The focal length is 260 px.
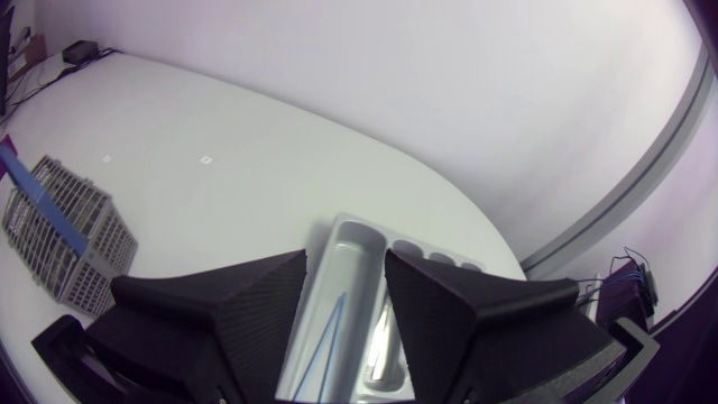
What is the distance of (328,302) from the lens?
0.337m

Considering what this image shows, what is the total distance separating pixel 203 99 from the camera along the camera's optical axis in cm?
52.4

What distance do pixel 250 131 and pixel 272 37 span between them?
0.784 ft

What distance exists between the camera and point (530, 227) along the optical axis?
70.5cm

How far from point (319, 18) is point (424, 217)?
481 mm

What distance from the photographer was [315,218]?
16.66 inches

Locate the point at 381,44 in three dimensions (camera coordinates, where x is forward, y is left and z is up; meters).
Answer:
(0.473, -0.070, 0.305)

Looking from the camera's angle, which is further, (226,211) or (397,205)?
(397,205)

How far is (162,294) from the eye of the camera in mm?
45

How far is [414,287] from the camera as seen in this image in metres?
0.091

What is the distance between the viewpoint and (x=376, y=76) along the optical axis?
1.734ft

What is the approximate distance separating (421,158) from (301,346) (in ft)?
1.764

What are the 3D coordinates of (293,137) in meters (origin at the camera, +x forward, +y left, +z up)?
(0.533, 0.119, 0.111)

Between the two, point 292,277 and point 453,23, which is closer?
point 292,277

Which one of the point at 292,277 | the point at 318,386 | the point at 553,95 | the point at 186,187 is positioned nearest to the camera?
the point at 292,277

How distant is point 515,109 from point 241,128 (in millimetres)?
618

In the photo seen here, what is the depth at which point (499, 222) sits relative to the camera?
730 mm

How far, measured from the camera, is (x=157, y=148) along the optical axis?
39.6 centimetres

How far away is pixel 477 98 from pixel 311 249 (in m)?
0.470

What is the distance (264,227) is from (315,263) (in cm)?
9.8

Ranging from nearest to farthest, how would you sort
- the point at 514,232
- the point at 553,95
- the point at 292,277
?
the point at 292,277
the point at 553,95
the point at 514,232

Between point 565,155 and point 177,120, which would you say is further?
point 565,155

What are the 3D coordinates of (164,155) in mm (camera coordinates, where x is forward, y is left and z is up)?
(393, 352, 65)
